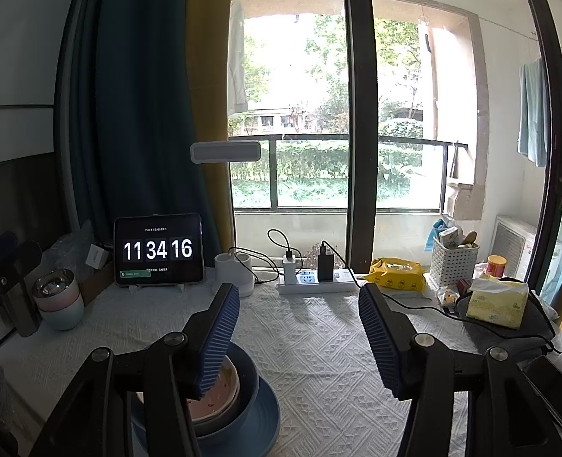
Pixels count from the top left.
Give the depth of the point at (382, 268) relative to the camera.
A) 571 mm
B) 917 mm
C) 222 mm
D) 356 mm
A)
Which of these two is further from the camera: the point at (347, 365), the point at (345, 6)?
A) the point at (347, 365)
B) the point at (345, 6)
B)
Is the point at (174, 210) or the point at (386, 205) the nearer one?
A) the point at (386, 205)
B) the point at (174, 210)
B)
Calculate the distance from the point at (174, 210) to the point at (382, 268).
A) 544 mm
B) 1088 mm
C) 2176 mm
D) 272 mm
A)
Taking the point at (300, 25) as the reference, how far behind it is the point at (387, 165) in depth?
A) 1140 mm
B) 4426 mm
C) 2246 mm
A)
